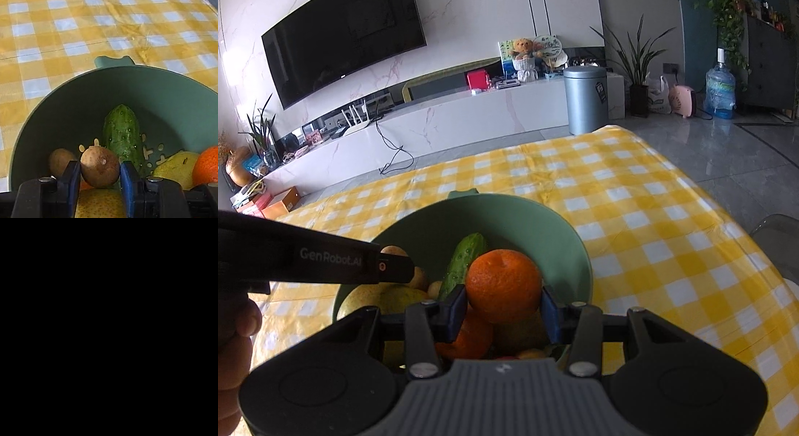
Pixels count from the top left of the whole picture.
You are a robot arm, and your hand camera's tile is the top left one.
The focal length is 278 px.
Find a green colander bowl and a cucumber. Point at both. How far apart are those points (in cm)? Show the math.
Green colander bowl: pixel (176, 92), depth ≈ 24.0 cm
Cucumber: pixel (123, 133), depth ≈ 22.3 cm
Difference in the image plane ≈ 6.0 cm
Depth difference = 24.0 - 22.3 = 1.7 cm
Distance = √(difference in the image plane² + depth difference²) = √(6.0² + 1.7²) = 6.2 cm
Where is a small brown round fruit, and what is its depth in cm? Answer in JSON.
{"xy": [100, 164], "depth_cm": 14.6}
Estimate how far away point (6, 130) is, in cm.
26.0
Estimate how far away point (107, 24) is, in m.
0.394
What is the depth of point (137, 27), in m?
0.405
